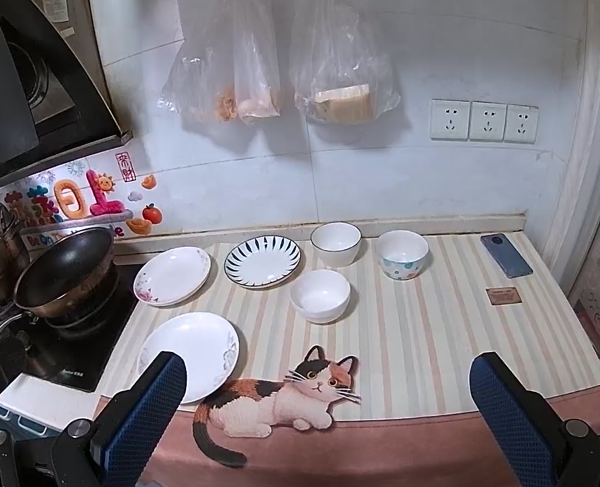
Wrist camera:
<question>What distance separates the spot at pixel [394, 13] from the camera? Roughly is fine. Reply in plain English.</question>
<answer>That's 0.53 metres.</answer>
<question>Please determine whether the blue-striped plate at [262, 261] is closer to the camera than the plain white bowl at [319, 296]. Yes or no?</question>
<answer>no</answer>
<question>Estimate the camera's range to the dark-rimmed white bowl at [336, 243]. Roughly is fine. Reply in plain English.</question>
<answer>Maybe 0.78 metres.</answer>
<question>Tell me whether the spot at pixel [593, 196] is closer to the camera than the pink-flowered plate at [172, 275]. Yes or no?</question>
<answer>yes</answer>
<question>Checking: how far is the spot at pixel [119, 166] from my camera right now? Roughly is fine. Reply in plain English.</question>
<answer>0.78 metres from the camera.</answer>
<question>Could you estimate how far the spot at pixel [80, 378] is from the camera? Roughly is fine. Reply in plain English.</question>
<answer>About 0.58 metres.</answer>
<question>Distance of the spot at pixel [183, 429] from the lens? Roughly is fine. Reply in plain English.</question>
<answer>Approximately 0.49 metres.</answer>
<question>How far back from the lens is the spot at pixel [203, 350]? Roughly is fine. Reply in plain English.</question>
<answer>The depth is 0.62 metres.</answer>
